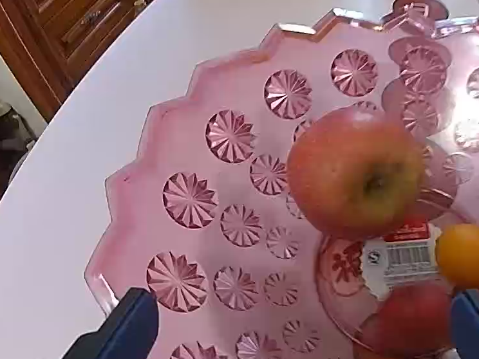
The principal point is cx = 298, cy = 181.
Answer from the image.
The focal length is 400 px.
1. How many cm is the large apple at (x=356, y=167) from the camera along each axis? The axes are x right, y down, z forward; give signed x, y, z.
2.5, -0.9, 17.2
